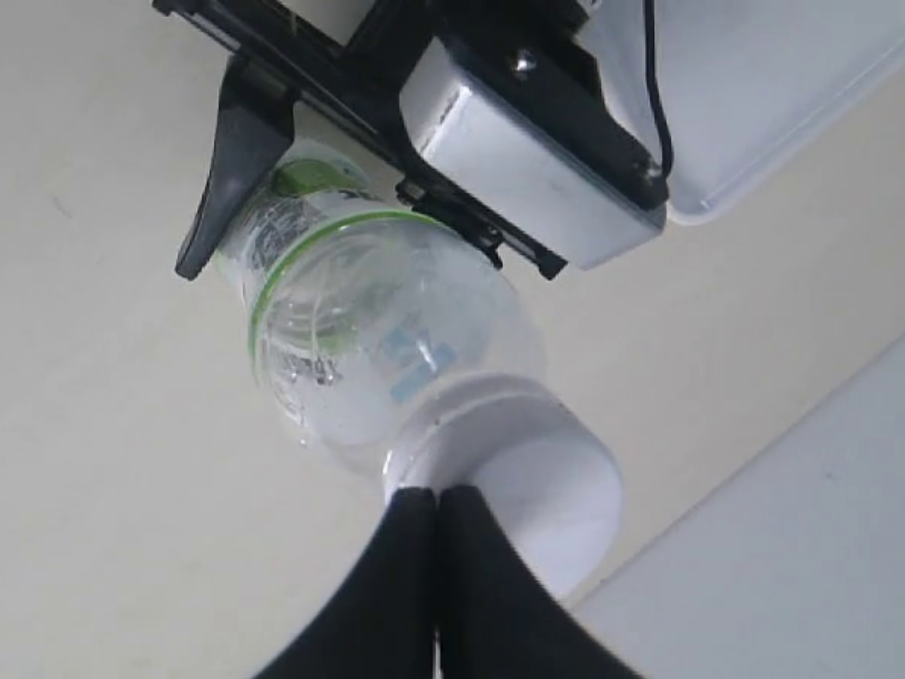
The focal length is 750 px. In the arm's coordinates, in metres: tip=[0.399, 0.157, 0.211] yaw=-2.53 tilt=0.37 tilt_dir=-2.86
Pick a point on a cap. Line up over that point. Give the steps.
Cap: pixel (547, 486)
Spot straight below the gripper: (370, 415)
Offset right in the picture: about 0.018 m
Offset up in the picture: about 0.008 m (measured in the arm's xy plane; from this camera angle, the point appears below the landing spot)
Picture right, in the arm's axes = (cos(yaw), sin(yaw)) = (cos(-2.53), sin(-2.53)) = (-0.819, -0.574)
Picture up, in the arm's axes = (-sin(yaw), cos(yaw)) = (0.574, -0.819)
Move = offset right * picture right + offset up * picture up = 0.018 * (-0.819, -0.574) + 0.008 * (0.574, -0.819) = (-0.010, -0.017) m
Target = tip + move = (0.399, 0.157) + (-0.010, -0.017) = (0.389, 0.140) m
Length of the move = sqrt((-0.010)^2 + (-0.017)^2) = 0.01972 m
Lined up before the move (within 0.02 m)? 0.01972 < 0.02, so yes
